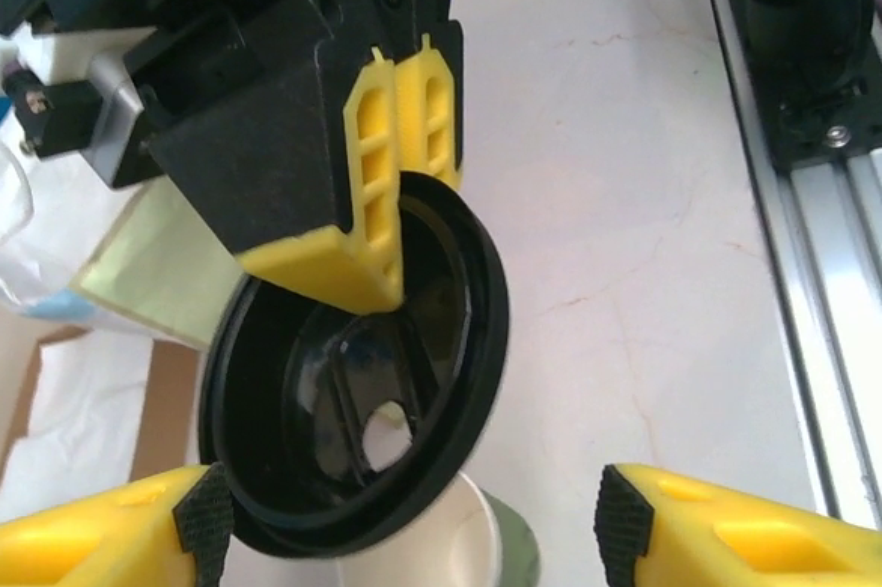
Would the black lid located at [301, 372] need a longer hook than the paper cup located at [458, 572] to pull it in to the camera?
No
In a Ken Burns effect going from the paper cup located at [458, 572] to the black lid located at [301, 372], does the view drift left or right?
Left
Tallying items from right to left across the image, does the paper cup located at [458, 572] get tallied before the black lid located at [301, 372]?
Yes
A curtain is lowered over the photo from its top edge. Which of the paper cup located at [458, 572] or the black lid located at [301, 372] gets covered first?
The black lid
